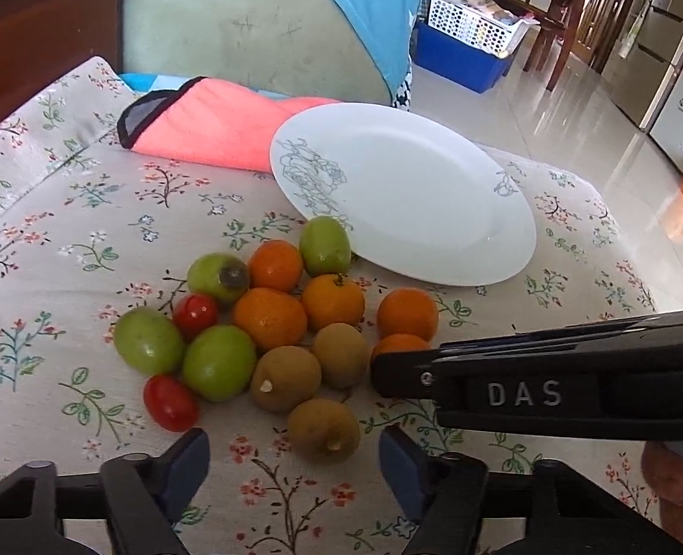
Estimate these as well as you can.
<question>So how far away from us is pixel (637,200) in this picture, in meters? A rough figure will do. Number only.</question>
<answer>1.47</answer>
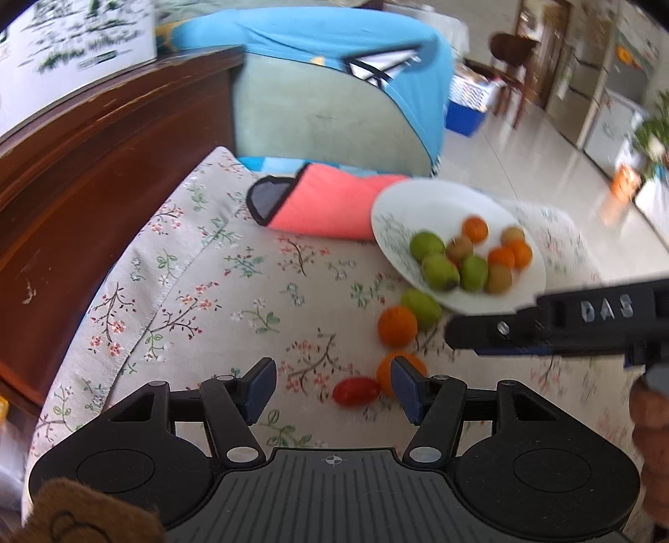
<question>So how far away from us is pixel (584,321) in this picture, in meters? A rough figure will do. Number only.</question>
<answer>0.09</answer>
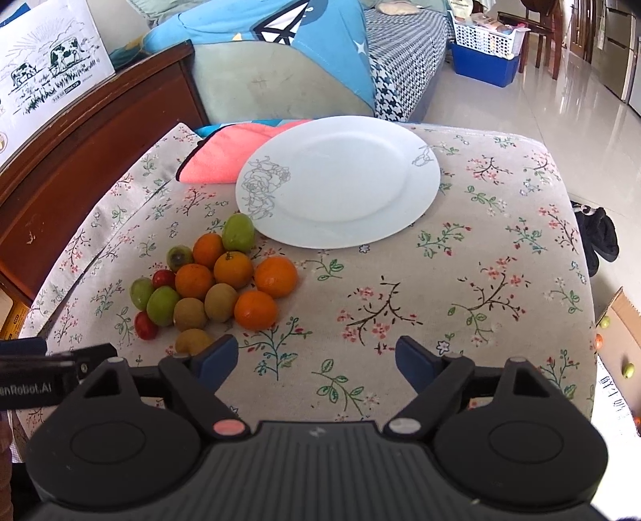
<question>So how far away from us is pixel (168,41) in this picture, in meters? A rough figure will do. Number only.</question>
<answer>0.38</answer>
